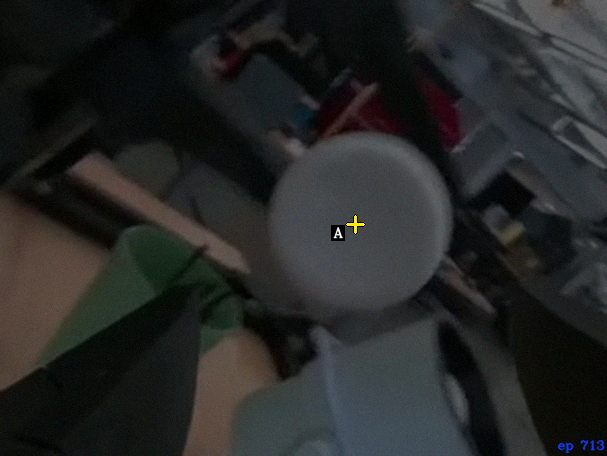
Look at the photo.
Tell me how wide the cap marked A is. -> 3.3 cm
